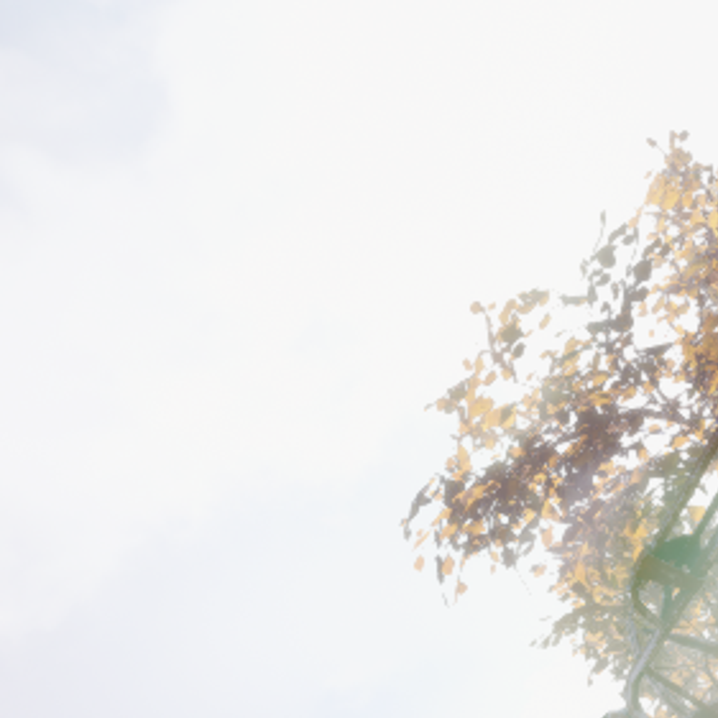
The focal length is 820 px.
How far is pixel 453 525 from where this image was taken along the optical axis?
1248 inches

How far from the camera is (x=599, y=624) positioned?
2315 inches

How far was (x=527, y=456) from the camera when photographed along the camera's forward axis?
111 feet

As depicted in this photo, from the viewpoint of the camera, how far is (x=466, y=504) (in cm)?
3379

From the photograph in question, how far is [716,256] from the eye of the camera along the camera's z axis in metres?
37.0

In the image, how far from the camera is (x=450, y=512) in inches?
1220

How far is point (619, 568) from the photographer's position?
57.8 meters

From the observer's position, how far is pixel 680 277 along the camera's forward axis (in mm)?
37787
